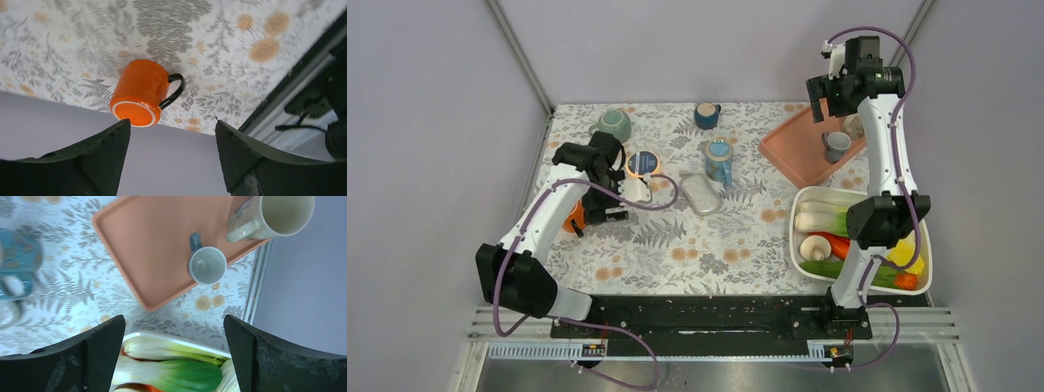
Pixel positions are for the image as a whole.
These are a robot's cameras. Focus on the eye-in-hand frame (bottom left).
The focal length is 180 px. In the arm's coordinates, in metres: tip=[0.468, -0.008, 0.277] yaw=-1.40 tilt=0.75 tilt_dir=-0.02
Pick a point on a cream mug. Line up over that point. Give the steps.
Cream mug: at (270, 214)
Spot straight below the gripper: (155, 287)
Error right in the image ≈ 0.218 m
Error up in the image ≈ 0.144 m
Image right, in the arm's axes = (cos(yaw), sin(yaw)) = (cos(-1.40), sin(-1.40)) = (0.170, -0.985)
Image up, in the arm's axes = (-sin(yaw), cos(yaw)) = (0.985, 0.170)
Move = error right × image right + error up × image up = 0.218 × (0.170, -0.985) + 0.144 × (0.985, 0.170) = (0.179, -0.190) m
Target = tip + move = (0.468, -0.008) + (0.179, -0.190) = (0.647, -0.198) m
Length of the move = √(0.179² + (-0.190)²) = 0.261 m
Lined up to begin with (within 0.02 m)? 0.261 ≥ 0.02, so no
